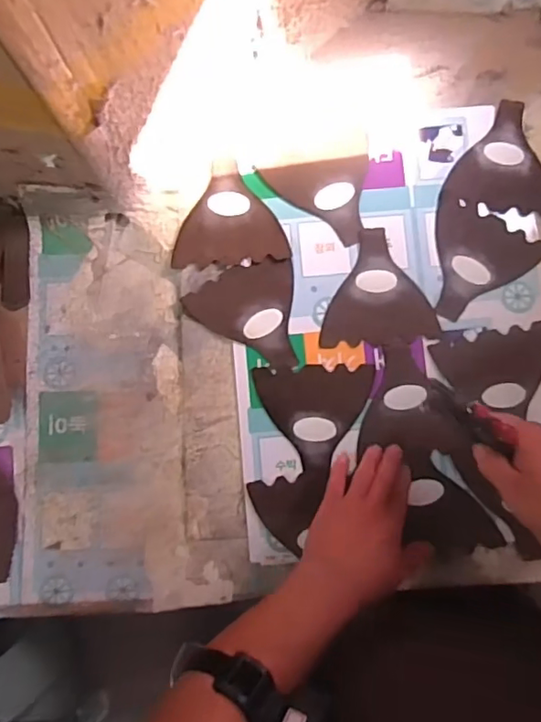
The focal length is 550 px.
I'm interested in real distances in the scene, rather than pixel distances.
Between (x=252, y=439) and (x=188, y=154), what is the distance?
0.35 m

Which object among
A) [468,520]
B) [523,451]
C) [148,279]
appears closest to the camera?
[523,451]

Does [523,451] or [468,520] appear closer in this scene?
[523,451]

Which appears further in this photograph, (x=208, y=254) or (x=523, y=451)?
(x=208, y=254)

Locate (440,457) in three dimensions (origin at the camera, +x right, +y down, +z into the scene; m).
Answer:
(0.197, 0.111, 0.635)

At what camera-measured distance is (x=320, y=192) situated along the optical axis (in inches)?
26.14

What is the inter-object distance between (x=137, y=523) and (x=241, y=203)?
1.310 ft

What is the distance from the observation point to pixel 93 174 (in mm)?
587

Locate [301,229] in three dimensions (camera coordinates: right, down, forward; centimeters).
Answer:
(3.7, -15.8, 66.4)

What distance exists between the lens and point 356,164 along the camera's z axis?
0.67m

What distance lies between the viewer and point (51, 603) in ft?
2.10

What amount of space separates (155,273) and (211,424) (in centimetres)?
19.8

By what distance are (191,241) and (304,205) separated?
144 millimetres

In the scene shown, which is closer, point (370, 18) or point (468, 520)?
point (468, 520)

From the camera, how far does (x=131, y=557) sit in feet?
2.09

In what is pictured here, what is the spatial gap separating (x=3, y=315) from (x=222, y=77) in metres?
0.38

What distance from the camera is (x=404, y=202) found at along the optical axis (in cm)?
66.5

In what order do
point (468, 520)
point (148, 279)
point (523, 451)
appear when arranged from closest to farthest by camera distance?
point (523, 451), point (468, 520), point (148, 279)

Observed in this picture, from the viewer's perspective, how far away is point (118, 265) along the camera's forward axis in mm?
683

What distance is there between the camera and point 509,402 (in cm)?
63.7

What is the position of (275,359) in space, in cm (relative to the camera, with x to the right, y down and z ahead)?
(0.6, -0.2, 65.4)

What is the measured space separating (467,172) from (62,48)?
0.47 metres

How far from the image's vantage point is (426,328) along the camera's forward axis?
65.5 cm
